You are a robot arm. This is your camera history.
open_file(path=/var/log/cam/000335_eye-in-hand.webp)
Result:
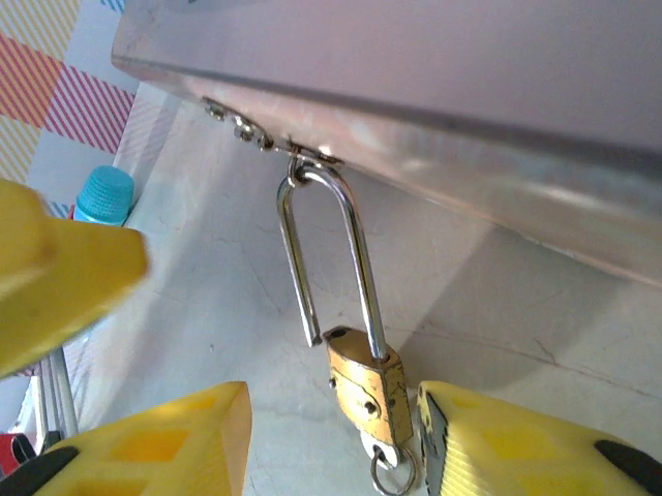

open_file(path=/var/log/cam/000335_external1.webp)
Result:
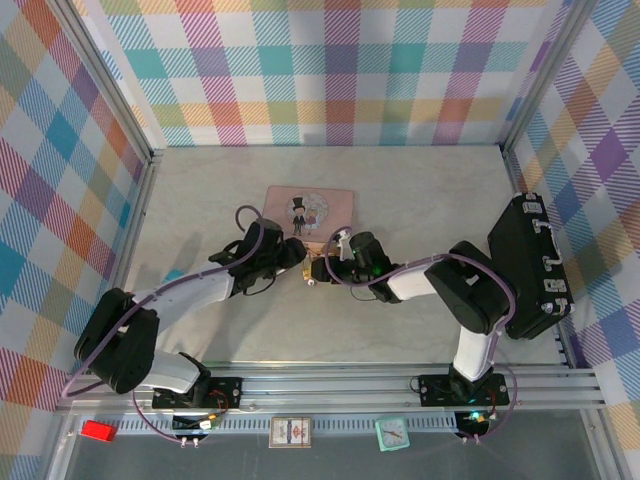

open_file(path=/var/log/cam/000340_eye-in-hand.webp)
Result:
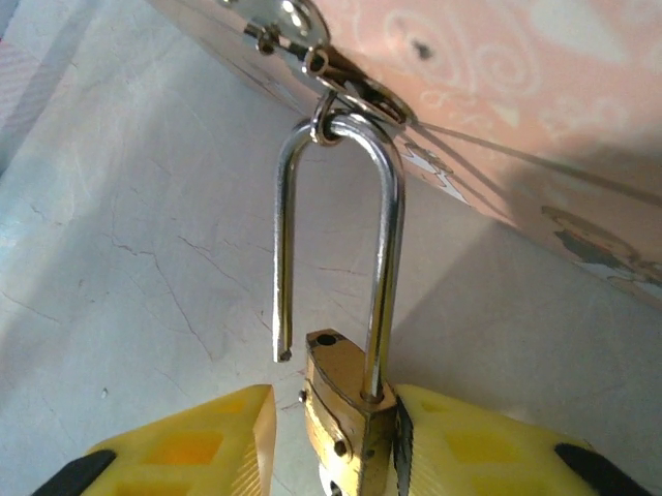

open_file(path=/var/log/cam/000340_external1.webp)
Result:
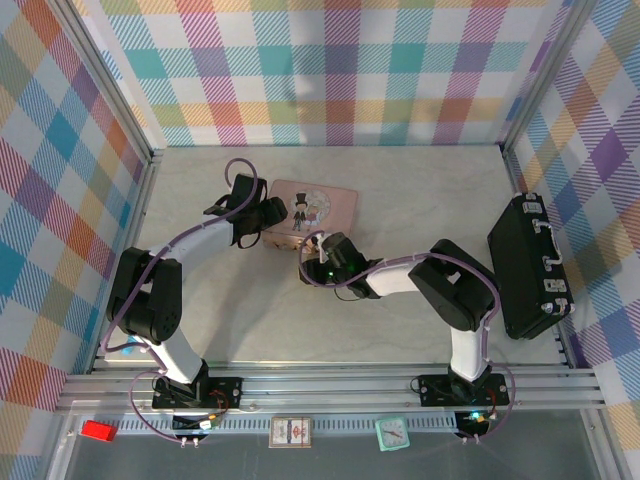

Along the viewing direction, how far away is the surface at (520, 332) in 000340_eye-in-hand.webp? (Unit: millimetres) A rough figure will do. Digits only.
93
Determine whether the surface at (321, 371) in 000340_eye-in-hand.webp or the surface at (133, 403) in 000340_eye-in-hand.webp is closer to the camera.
surface at (321, 371) in 000340_eye-in-hand.webp
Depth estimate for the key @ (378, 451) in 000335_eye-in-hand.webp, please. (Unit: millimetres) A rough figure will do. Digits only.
125
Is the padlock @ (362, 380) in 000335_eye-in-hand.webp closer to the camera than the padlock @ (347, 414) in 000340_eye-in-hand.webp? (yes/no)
No
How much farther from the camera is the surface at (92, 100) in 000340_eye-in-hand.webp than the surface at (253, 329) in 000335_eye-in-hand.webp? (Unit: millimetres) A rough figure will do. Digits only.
46
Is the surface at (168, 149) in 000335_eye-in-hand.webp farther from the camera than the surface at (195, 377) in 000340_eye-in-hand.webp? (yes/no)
Yes
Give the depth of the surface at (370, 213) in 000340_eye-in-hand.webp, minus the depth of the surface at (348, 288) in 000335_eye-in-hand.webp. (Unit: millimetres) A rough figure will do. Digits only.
-35
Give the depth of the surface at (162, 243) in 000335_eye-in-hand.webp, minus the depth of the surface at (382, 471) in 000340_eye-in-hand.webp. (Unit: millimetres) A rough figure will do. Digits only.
226
